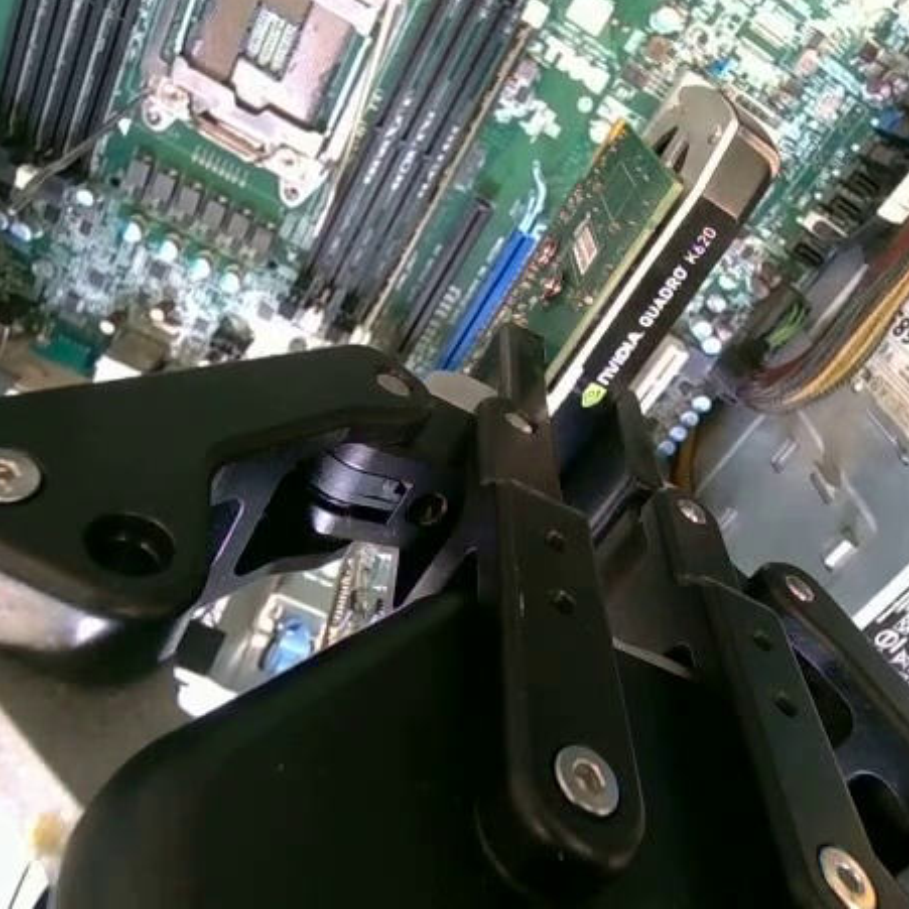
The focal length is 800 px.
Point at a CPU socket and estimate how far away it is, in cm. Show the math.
Position in the image: (283, 33)
Edges: (183, 12), (372, 86)
Apparent size = sqrt((372 - 183)**2 + (86 - 12)**2) = 203 px
True size ~ 7.0 cm
Depth = focal length * true size / apparent size = 800 * 7.0 / 203 = 27.6 cm
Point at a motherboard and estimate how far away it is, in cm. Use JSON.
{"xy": [238, 148], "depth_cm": 30.3}
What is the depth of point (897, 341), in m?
0.28
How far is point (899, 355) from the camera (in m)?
0.28
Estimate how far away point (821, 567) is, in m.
0.27
